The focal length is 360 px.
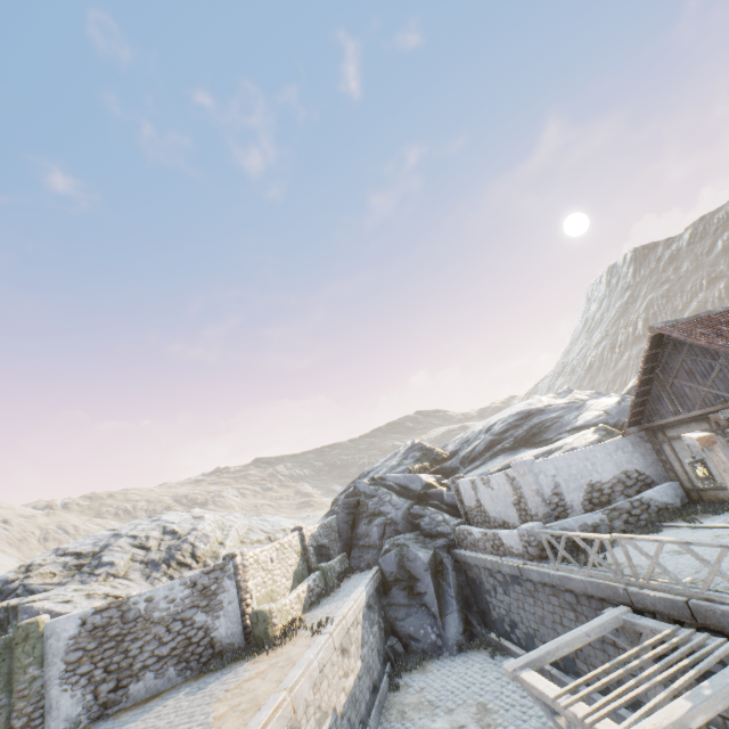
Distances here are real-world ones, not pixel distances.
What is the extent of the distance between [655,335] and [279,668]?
15.4 metres

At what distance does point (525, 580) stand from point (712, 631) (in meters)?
6.24

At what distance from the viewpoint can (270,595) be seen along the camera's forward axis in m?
14.9

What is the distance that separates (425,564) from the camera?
17375 millimetres

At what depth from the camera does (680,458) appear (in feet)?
41.9

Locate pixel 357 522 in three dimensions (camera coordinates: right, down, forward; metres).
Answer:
(-0.46, 9.72, 22.47)

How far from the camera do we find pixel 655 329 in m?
11.8

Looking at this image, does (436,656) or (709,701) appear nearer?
(709,701)

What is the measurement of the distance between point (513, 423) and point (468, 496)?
509 inches

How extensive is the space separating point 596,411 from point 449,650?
60.4 feet

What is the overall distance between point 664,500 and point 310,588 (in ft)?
47.7

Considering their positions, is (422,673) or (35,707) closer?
(35,707)

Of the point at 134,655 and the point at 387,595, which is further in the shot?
the point at 387,595

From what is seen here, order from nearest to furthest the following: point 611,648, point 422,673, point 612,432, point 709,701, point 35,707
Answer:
point 709,701, point 611,648, point 35,707, point 422,673, point 612,432

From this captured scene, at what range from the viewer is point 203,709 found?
9.31m

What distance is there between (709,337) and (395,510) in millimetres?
15665

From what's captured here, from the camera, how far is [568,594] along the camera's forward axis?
35.3 feet

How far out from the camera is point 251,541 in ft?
78.4

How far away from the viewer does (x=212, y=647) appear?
1238cm

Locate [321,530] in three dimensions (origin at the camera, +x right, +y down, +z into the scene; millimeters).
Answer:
(-2585, 10032, 22062)

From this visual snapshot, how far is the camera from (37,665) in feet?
35.2

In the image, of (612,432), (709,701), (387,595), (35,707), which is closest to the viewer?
(709,701)

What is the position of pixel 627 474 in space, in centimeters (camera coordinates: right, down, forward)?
(974, 408, 1352)
